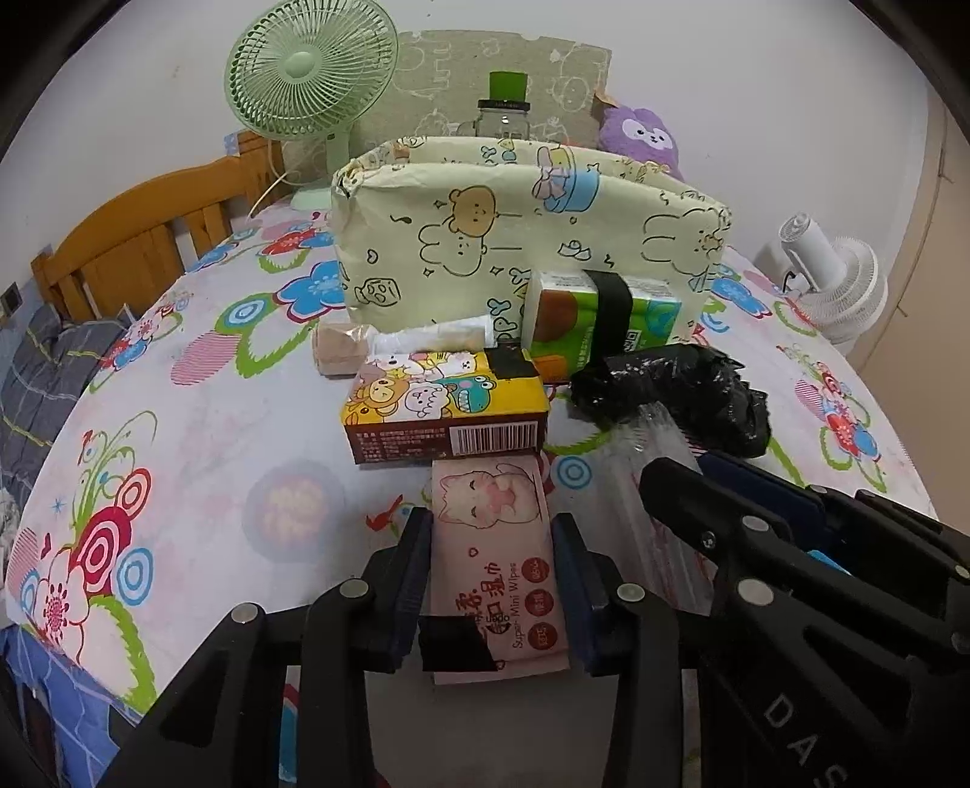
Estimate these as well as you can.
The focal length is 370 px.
Question: If the gripper is at the image centre, which way, right or left, must it move in the image to reach the purple plush rabbit at (638, 135)?
Options: right | left
Answer: right

Question: A puck slides from the purple plush rabbit at (638, 135) horizontally toward the left border of the image. Will it go over the image's central vertical line?
Options: no | yes
Answer: yes

